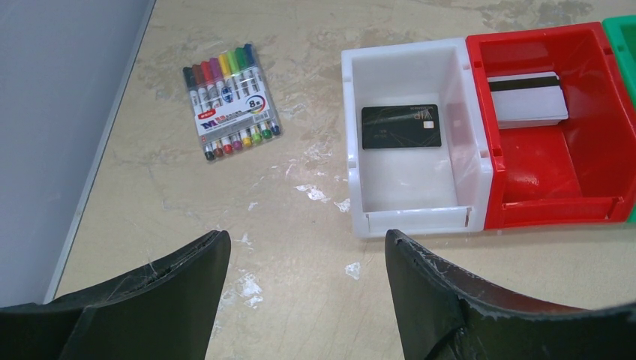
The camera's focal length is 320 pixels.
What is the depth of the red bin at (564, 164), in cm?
29.9
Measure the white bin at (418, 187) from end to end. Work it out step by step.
True size ≈ 18.5 cm
Edge pixels: (410, 43), (425, 233)
Size in the image = √((425 - 410)² + (233 - 43)²) = 191 px
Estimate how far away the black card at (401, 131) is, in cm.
38.1
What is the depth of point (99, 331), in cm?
6.1
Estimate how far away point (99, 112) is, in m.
0.46
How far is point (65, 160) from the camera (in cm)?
41.7
